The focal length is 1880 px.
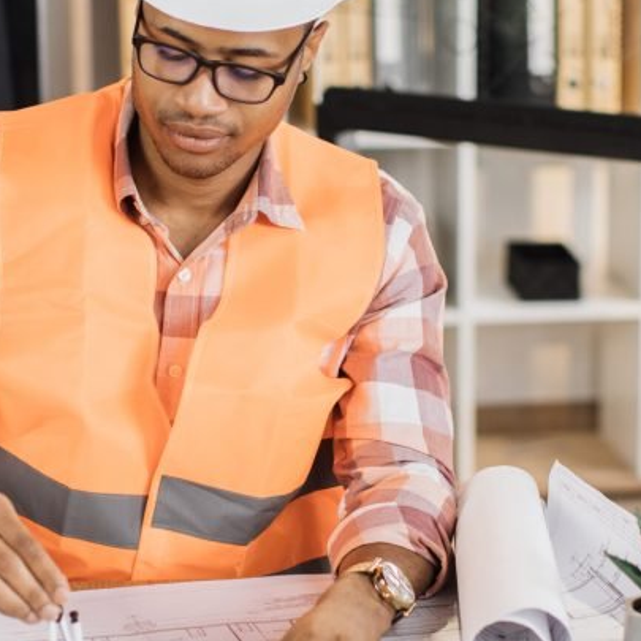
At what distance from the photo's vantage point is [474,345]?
4294 millimetres

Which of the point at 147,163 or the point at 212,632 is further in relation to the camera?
the point at 147,163

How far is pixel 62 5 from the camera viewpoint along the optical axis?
14.2ft

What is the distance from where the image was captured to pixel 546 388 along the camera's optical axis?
179 inches

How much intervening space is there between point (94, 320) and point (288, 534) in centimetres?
28

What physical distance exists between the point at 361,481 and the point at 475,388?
9.41 ft

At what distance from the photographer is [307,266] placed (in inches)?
67.5

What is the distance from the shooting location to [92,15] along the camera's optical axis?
14.1 feet

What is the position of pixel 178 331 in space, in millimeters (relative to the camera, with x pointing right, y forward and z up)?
(-129, 1704, -10)

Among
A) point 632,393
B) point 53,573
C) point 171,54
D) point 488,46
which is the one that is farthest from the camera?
point 632,393

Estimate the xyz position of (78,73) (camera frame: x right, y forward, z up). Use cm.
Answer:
(-53, 412, 54)

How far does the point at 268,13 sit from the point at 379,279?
0.28 metres

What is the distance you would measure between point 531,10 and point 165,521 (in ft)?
6.89

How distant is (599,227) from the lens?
438cm

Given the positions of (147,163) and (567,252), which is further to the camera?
(567,252)

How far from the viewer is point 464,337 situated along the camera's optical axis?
13.3 ft

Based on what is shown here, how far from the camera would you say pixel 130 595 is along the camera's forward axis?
5.09 ft

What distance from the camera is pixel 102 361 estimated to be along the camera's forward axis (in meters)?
1.68

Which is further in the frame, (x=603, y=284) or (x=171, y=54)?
(x=603, y=284)

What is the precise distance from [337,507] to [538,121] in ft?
4.92

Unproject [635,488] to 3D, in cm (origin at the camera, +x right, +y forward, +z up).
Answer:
(69, 415, -37)

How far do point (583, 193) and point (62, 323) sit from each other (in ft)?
9.35

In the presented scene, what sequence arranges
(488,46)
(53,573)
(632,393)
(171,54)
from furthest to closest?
(632,393) > (488,46) > (171,54) > (53,573)
